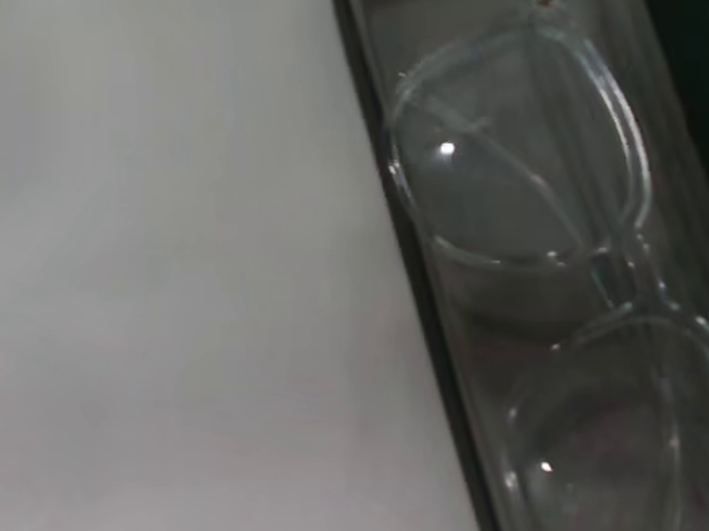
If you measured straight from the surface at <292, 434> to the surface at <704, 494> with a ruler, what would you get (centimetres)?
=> 10.2 centimetres
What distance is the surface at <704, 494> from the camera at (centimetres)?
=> 24.7 centimetres
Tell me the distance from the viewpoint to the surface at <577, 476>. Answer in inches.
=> 9.6 inches
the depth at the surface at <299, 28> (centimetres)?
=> 26.5 centimetres
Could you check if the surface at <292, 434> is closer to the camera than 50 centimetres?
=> yes
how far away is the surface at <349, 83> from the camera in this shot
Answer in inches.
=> 10.4 inches
